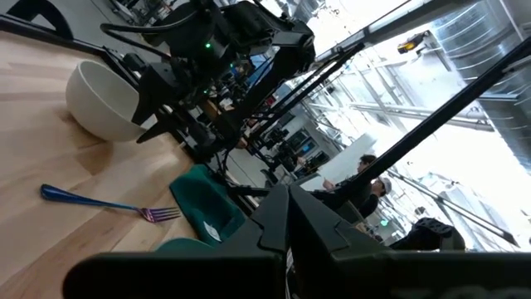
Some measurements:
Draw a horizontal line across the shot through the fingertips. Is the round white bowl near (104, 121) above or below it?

above

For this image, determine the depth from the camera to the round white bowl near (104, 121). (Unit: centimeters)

40.3

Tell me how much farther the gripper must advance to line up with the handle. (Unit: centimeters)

16.7

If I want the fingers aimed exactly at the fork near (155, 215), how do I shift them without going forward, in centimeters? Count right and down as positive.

-19.1, 18.8

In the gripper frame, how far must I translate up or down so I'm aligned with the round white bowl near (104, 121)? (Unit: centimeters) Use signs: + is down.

3.9

